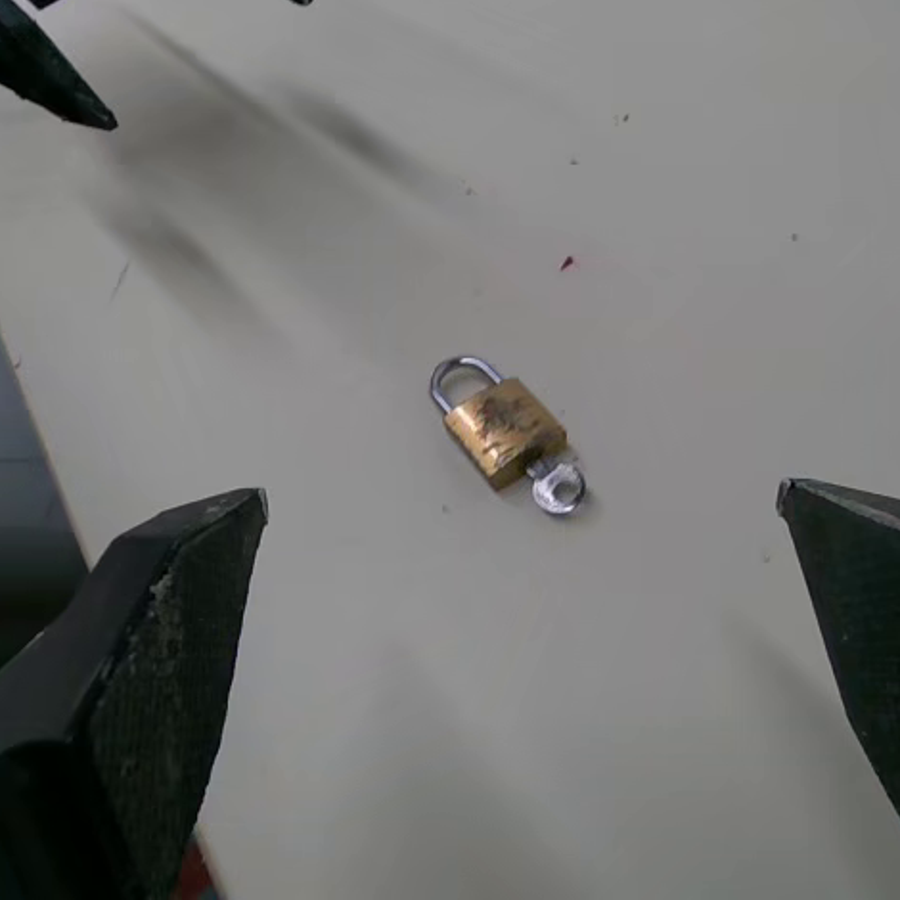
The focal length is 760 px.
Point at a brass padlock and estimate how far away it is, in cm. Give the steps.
Pixel: (502, 426)
Opposite edges: (476, 464), (542, 405)
Size in the image = sqrt((542 - 476)**2 + (464 - 405)**2) = 89 px
Actual size ~ 2.1 cm
Distance = focal length * actual size / size in the image = 760 * 2.1 / 89 = 17.9 cm
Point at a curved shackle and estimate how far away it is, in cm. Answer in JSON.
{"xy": [464, 362], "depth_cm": 20.0}
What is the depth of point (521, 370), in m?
0.200
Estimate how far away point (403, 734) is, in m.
0.148
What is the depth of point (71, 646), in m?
0.062
